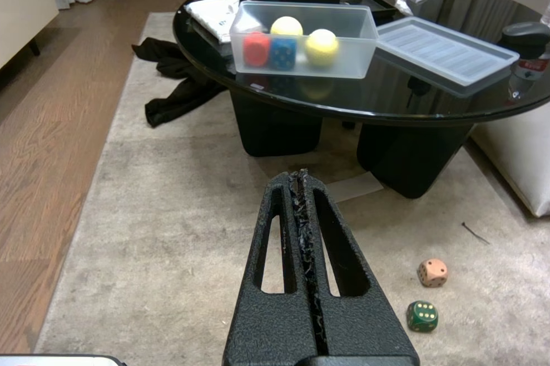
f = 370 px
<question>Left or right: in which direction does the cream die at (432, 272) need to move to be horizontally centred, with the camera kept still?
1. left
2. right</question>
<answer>1. left</answer>
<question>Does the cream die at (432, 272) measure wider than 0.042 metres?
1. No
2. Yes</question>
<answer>2. Yes</answer>
